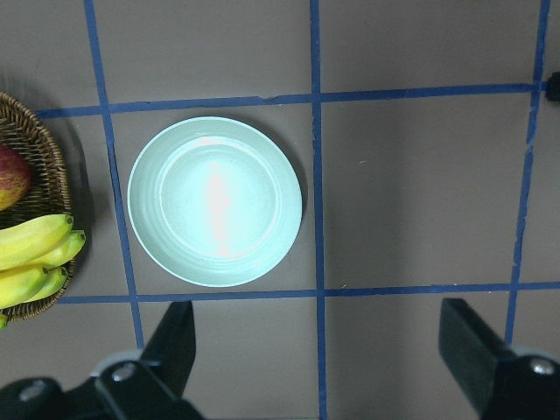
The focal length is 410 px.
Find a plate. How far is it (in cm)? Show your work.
Position in the image: (214, 194)
Opposite edges: (128, 201), (301, 201)
Size in pixels = 301 − 128 = 173 px
True size ≈ 19.6 cm
Distance = focal length × true size ÷ size in pixels = 410 × 19.6 ÷ 173 = 46.5 cm
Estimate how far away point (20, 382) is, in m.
0.094
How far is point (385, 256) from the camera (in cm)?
49.9
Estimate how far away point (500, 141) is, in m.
0.459
